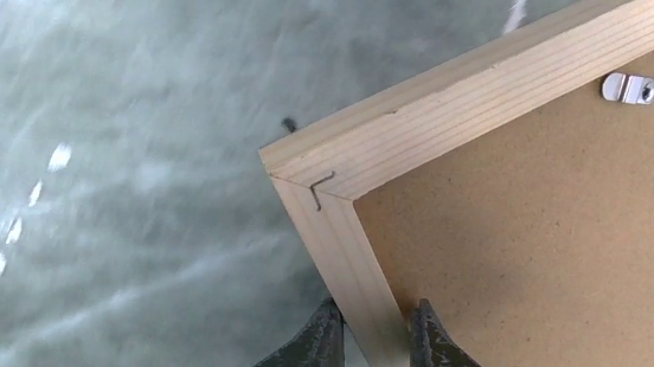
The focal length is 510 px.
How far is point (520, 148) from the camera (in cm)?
14.5
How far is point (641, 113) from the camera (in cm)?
15.4
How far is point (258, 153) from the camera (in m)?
0.128
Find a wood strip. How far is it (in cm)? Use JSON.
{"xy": [395, 132], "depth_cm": 12.3}
